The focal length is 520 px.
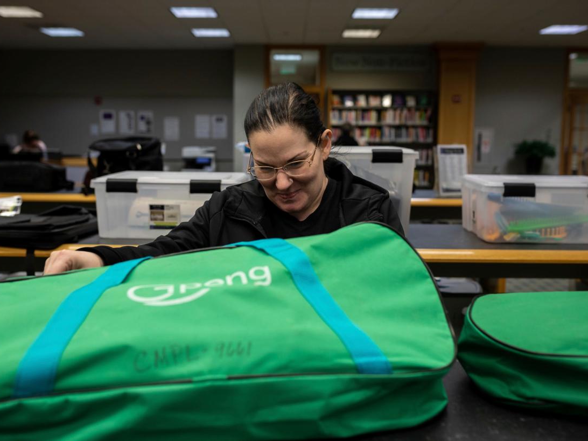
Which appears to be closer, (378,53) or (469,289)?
(469,289)

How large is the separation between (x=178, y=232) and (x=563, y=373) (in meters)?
0.89

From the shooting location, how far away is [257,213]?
127 centimetres

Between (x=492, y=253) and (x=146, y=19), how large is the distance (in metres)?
6.48

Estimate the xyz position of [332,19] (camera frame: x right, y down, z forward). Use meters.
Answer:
(0.50, -2.64, 6.86)

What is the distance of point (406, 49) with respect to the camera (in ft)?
28.6

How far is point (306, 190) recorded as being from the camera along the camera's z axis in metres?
1.26

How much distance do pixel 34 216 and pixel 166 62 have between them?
7917 mm

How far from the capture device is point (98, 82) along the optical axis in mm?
9358

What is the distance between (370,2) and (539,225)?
15.8 feet

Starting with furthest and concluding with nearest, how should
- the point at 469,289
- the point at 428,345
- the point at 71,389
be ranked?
1. the point at 469,289
2. the point at 428,345
3. the point at 71,389

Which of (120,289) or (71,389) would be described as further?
(120,289)

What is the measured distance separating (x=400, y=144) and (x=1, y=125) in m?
7.17

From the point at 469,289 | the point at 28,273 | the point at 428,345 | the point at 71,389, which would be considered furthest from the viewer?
the point at 469,289

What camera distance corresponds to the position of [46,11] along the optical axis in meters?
6.51

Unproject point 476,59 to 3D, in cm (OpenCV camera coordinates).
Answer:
(297, -261, 855)

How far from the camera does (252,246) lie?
727mm

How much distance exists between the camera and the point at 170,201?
197 centimetres

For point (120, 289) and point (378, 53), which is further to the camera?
point (378, 53)

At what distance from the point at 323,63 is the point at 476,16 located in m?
2.73

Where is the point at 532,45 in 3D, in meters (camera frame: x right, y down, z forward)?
(3.91, -2.87, 8.66)

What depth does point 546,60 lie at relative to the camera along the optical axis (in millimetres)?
8846

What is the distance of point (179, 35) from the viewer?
26.3 feet
